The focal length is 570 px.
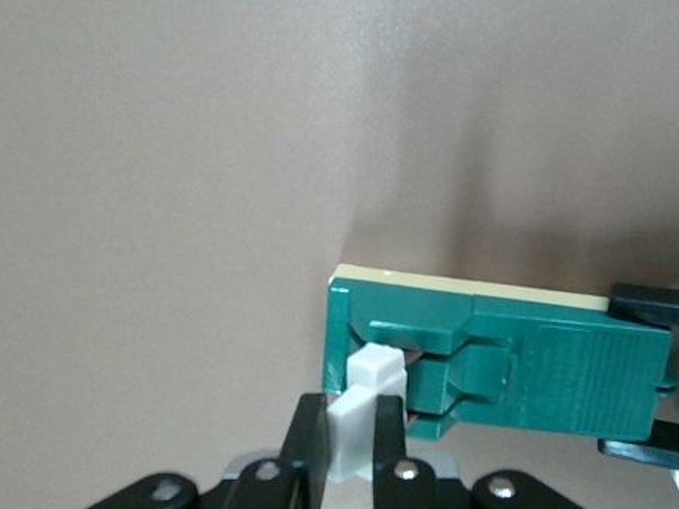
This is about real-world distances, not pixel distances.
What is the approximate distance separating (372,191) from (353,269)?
30 millimetres

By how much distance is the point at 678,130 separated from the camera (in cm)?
18.3

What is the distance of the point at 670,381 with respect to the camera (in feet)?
0.613

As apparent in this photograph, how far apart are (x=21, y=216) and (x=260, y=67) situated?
0.122 m

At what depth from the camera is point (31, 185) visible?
242mm

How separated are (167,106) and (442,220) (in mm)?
112

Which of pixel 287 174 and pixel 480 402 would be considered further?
pixel 287 174

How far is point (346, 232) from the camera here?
218 mm

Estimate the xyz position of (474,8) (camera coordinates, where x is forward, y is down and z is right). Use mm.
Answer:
(186, -84, 46)

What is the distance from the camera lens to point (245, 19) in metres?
0.204

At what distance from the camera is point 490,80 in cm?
19.2

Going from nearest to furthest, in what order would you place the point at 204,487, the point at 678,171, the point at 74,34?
1. the point at 678,171
2. the point at 74,34
3. the point at 204,487

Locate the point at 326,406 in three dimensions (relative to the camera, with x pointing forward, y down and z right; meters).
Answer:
(0.163, 0.042, -0.003)

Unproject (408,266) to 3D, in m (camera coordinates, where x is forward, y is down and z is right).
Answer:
(0.217, 0.004, 0.026)

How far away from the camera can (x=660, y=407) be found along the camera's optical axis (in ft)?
0.695

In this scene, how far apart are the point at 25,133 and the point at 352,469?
0.185m

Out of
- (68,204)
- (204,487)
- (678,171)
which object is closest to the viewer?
(678,171)

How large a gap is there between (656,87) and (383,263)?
11.4cm

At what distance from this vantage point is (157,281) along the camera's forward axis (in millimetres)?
241

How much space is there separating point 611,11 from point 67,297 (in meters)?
0.239

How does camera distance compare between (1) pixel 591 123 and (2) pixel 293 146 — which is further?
(2) pixel 293 146

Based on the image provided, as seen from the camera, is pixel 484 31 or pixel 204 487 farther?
pixel 204 487

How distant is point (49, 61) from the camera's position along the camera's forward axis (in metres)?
0.225
